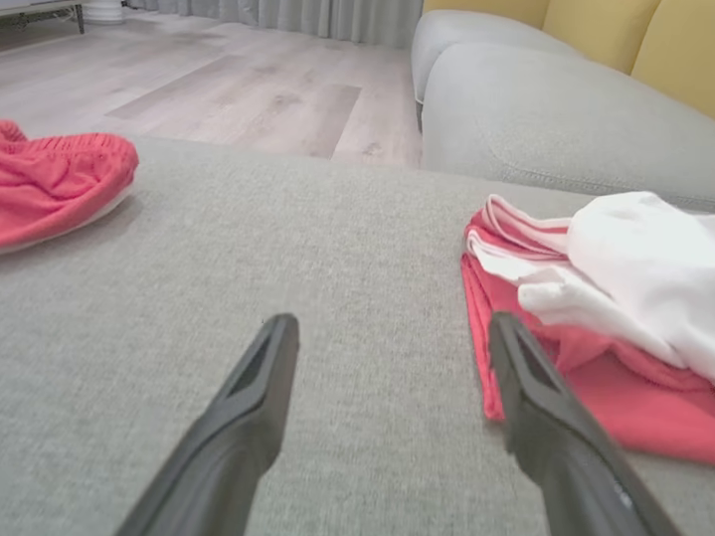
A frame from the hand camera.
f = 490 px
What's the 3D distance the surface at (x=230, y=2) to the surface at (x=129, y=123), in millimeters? 2421
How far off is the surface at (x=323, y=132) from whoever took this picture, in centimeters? 166
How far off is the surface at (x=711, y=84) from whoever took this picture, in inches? 42
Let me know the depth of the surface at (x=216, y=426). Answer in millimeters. 76
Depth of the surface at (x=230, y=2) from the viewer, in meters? 3.49
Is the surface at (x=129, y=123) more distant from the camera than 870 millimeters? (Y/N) Y.
